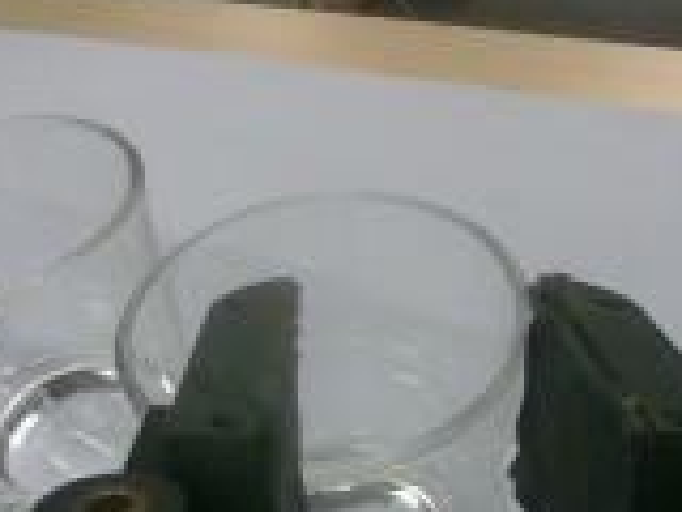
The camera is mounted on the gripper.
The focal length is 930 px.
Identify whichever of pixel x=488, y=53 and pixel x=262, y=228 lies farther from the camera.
Pixel x=488, y=53.

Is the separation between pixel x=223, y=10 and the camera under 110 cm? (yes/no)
Yes.

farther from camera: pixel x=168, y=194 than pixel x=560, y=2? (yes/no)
No.

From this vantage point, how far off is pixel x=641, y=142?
34.9 cm.

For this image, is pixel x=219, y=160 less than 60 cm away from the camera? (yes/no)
Yes.

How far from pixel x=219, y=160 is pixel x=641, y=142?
16.1 cm.

